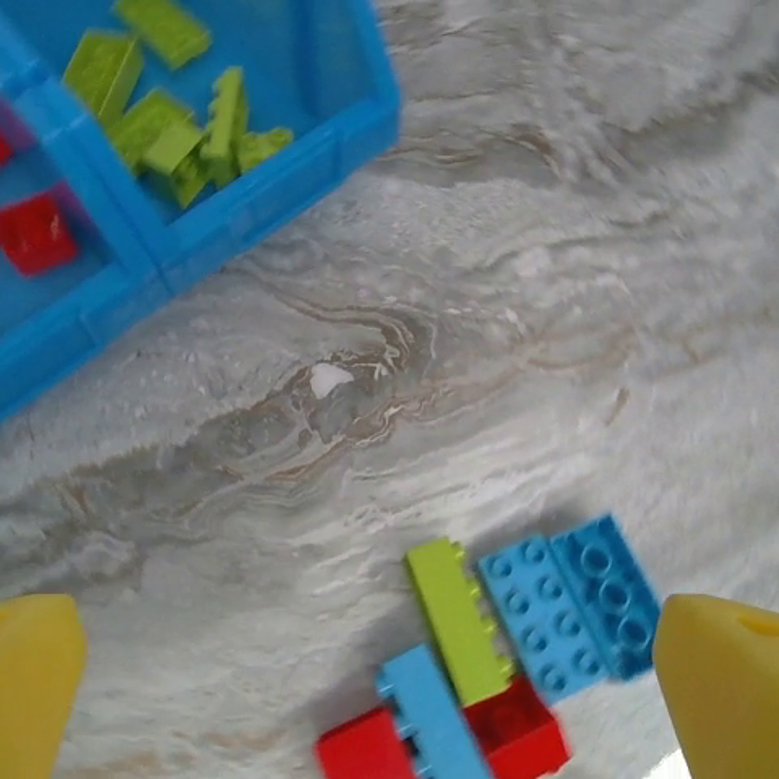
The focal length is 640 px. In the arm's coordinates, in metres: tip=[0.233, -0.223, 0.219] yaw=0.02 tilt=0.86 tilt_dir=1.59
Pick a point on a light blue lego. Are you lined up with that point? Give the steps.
Light blue lego: at (409, 682)
Spot straight below the gripper: (364, 658)
Offset right in the picture ≈ 0.018 m
Offset up in the picture ≈ -0.009 m
Picture right, in the arm's axes = (cos(yaw), sin(yaw)) = (cos(0.02), sin(0.02)) = (1.000, 0.020)
Picture up, in the arm's axes = (-sin(yaw), cos(yaw)) = (-0.020, 1.000)
Move = offset right · picture right + offset up · picture up = 0.018 · (1.000, 0.020) + (-0.009) · (-0.020, 1.000) = (0.018, -0.009) m
Goal = tip + move = (0.233, -0.223) + (0.018, -0.009) = (0.251, -0.232) m
Distance to move = √(0.018² + (-0.009)²) = 0.02012 m
Lined up (within 0.02 m)? 0.02012 ≥ 0.02, so no
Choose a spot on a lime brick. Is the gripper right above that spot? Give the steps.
Lime brick: at (103, 72)
Spot straight below the gripper: (364, 658)
Offset right in the picture ≈ -0.155 m
Offset up in the picture ≈ 0.317 m
Picture right, in the arm's axes = (cos(yaw), sin(yaw)) = (cos(0.02), sin(0.02)) = (1.000, 0.020)
Picture up, in the arm's axes = (-sin(yaw), cos(yaw)) = (-0.020, 1.000)
Move = offset right · picture right + offset up · picture up = -0.155 · (1.000, 0.020) + 0.317 · (-0.020, 1.000) = (-0.161, 0.314) m
Goal = tip + move = (0.233, -0.223) + (-0.161, 0.314) = (0.072, 0.091) m
Distance to move = √((-0.161)² + 0.314²) = 0.353 m
Lined up (within 0.02 m)? 0.353 ≥ 0.02, so no
